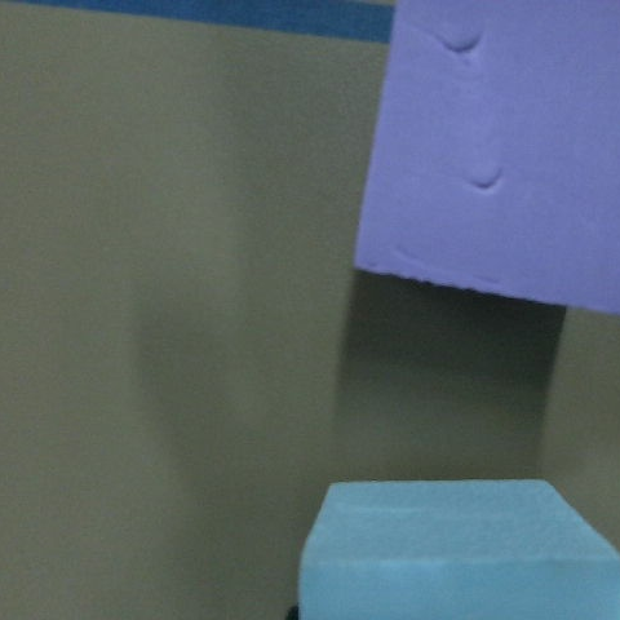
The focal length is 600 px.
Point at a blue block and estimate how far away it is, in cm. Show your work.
Position in the image: (461, 549)
Edge pixels: (304, 549), (616, 549)
Span in pixels = 616 - 304 = 312 px
Real span ~ 5.6 cm
Depth = focal length * real span / span in pixels = 600 * 5.6 / 312 = 10.8 cm
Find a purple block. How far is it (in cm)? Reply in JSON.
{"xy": [547, 155], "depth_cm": 10.9}
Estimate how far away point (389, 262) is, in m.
0.110
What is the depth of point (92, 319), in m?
0.170
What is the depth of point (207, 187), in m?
0.167
